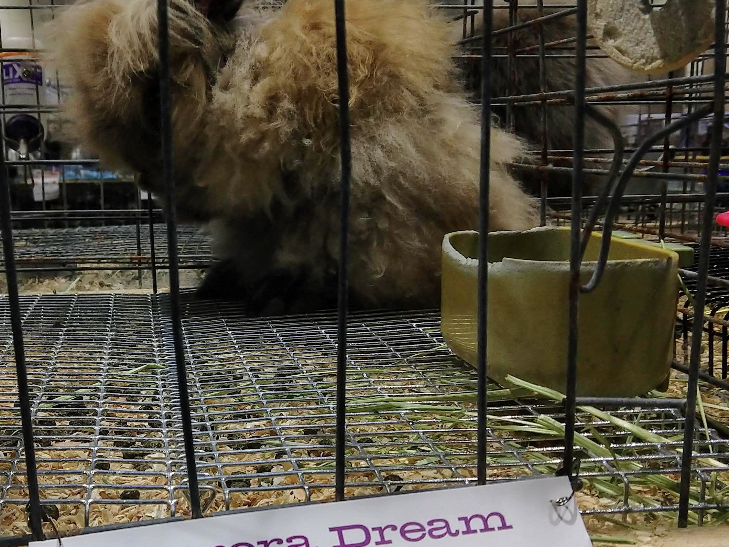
Q1. What's the end-to-end length of the green ceramic crock?
A1. The overall length of the green ceramic crock works out to 10.8cm.

Q2. Between the round wooden chew disc at (660,19) and the green ceramic crock at (545,312), what's the distance?
A2. A string stretched from the round wooden chew disc at (660,19) to the green ceramic crock at (545,312) would measure 18.1cm.

Q3. For this image, determine the depth of the green ceramic crock.
A3. Looking through the camera, the green ceramic crock is about 46.2cm away.

Q4. How far does the round wooden chew disc lie from the point of view of this shot?
A4. Judging by eye, the round wooden chew disc is 30.4cm from the camera.

